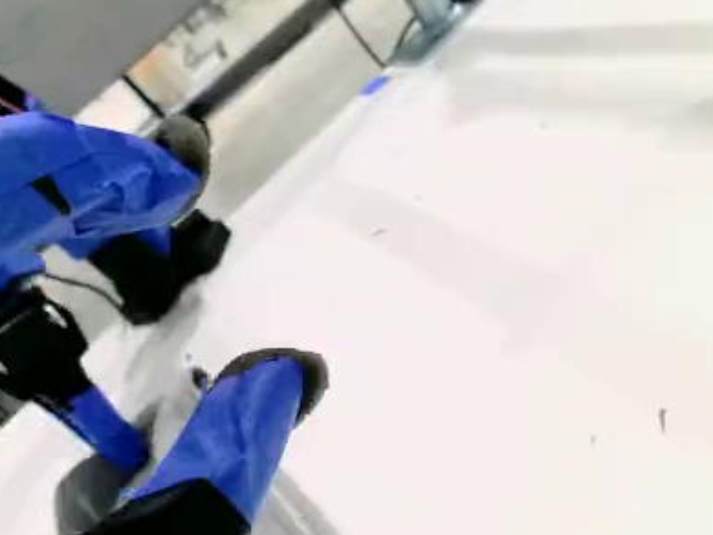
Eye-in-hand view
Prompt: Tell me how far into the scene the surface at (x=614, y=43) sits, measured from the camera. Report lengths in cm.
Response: 43.4 cm.

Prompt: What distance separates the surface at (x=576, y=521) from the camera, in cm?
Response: 23.5 cm.

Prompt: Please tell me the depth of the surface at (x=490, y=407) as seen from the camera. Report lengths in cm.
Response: 29.2 cm.

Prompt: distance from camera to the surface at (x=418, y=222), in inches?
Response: 17.0 in.

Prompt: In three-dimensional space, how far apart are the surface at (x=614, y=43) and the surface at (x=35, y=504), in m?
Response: 0.422 m.

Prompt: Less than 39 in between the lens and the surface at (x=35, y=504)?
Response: Yes.

